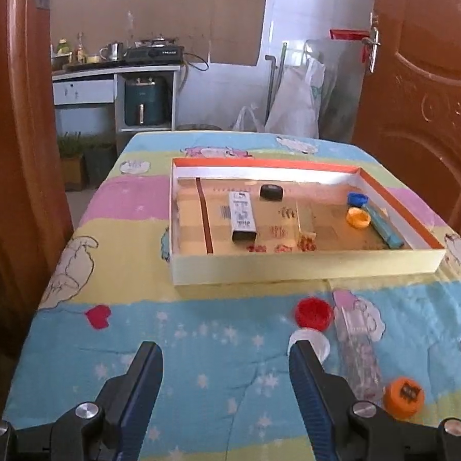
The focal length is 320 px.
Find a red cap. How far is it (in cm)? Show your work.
Pixel: (313, 312)
Opposite edges: (294, 309), (333, 317)
Size in pixels = sqrt((333 - 294)^2 + (317 - 309)^2) = 40 px
Physical size ≈ 3.3 cm
Depth = focal length * physical size / size in pixels = 320 * 3.3 / 40 = 26.4 cm
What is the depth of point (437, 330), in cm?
24.6
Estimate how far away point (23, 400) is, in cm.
16.7
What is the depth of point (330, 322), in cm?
24.2
